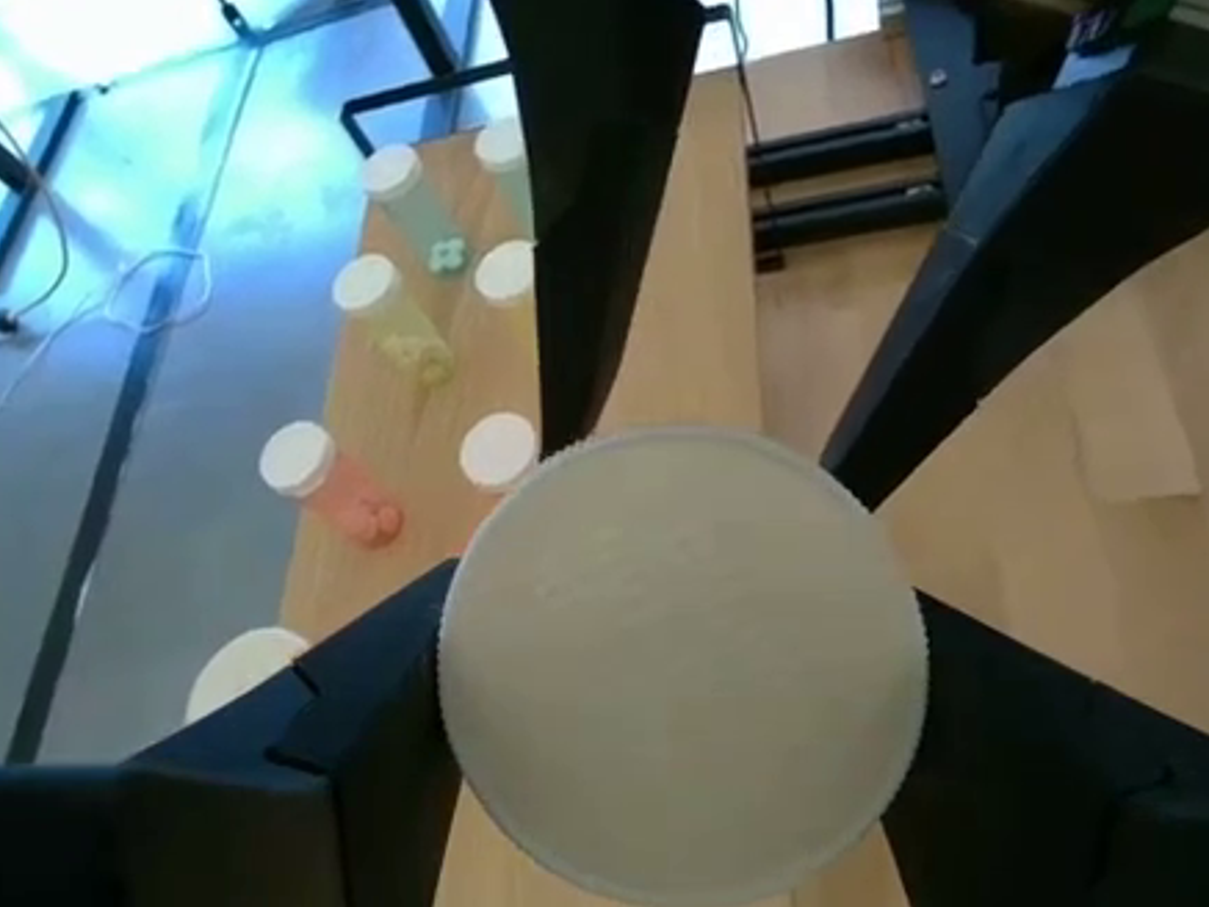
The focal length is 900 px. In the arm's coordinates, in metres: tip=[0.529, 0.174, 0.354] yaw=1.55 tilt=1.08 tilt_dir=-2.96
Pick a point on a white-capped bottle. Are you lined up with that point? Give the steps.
White-capped bottle: pixel (681, 656)
Spot straight below the gripper: (667, 608)
Offset right in the picture ≈ 0.004 m
Offset up in the picture ≈ -0.012 m
Picture right, in the arm's axes = (cos(yaw), sin(yaw)) = (cos(1.55), sin(1.55)) = (0.021, 1.000)
Picture up, in the arm's axes = (-sin(yaw), cos(yaw)) = (-1.000, 0.021)
Move = offset right × picture right + offset up × picture up = 0.004 × (0.021, 1.000) + (-0.012) × (-1.000, 0.021) = (0.012, 0.004) m
New position = tip + move = (0.529, 0.174) + (0.012, 0.004) = (0.541, 0.178) m
Length of the move = √(0.012² + 0.004²) = 0.013 m
Lined up (within 0.02 m)? 0.013 < 0.02, so yes
